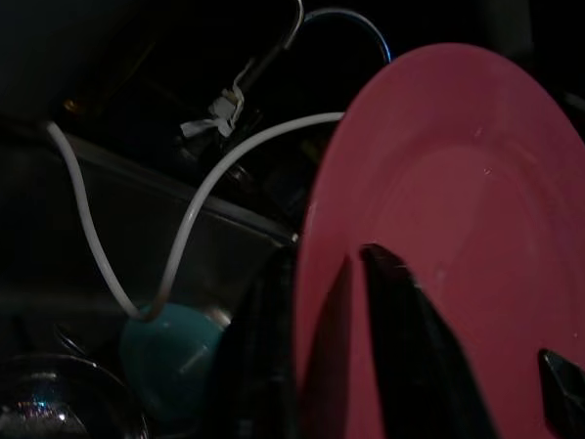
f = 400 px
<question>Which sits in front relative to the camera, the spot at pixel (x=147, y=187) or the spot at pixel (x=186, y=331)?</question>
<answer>Of the spot at pixel (x=147, y=187) and the spot at pixel (x=186, y=331), nearest the camera position is the spot at pixel (x=147, y=187).</answer>
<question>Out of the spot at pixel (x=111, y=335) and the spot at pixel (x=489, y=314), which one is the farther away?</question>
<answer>Seen from the camera, of the spot at pixel (x=111, y=335) and the spot at pixel (x=489, y=314) the further one is the spot at pixel (x=111, y=335).</answer>
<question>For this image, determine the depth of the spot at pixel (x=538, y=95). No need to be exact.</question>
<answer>The photo places the spot at pixel (x=538, y=95) at a depth of 168mm.</answer>
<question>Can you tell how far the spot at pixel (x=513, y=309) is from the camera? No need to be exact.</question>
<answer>The estimated depth of the spot at pixel (x=513, y=309) from the camera is 157mm.</answer>
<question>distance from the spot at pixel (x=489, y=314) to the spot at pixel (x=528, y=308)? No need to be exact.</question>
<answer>The spot at pixel (x=489, y=314) and the spot at pixel (x=528, y=308) sit about 28mm from each other.</answer>
